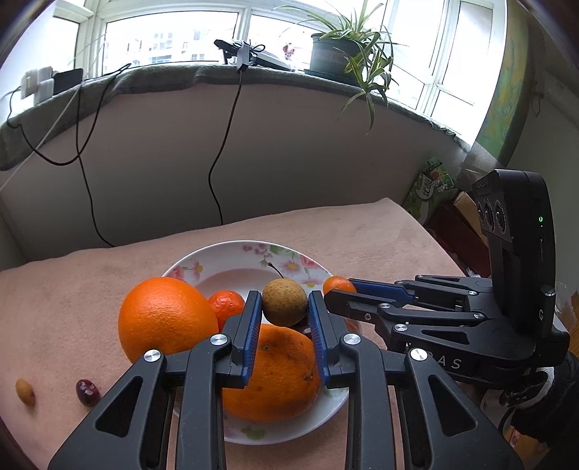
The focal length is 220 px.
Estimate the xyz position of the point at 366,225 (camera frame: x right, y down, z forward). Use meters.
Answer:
(0.128, -0.024, 0.334)

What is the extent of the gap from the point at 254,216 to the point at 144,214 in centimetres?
22.8

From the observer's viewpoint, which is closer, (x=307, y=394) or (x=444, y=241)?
(x=307, y=394)

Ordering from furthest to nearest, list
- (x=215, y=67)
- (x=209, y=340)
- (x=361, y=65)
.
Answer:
1. (x=361, y=65)
2. (x=215, y=67)
3. (x=209, y=340)

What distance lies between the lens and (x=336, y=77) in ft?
1.221

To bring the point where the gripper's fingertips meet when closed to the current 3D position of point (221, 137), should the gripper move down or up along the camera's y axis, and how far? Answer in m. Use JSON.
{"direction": "up", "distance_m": 0.202}

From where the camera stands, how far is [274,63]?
469 millimetres

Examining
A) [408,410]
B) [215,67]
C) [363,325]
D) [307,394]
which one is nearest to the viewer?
[408,410]

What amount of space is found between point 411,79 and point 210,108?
1.815m

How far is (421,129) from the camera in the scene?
521 millimetres

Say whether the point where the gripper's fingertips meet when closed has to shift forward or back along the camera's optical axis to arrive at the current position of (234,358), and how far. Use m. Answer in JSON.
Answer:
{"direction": "back", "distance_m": 0.058}

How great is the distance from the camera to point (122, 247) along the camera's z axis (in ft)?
0.724

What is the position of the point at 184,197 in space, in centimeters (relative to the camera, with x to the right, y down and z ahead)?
(-17.9, -7.7, 36.1)

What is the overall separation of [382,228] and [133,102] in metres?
0.432

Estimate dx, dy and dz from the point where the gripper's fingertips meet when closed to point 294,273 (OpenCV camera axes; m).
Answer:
(0.009, -0.003, 0.083)

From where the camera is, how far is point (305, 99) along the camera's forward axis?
34.3 cm

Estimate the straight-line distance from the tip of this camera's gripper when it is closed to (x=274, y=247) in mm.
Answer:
95

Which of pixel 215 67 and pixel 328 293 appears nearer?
pixel 328 293

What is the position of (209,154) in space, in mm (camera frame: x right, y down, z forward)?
(-126, -142, 335)

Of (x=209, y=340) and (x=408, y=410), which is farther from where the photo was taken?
(x=209, y=340)

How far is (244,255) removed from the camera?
21.4 centimetres

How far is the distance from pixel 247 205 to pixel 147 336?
380 millimetres

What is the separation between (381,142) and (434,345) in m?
0.549

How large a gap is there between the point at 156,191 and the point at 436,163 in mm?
827

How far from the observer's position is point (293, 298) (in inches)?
4.52

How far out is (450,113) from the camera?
1.270 meters

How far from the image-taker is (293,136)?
38.6cm
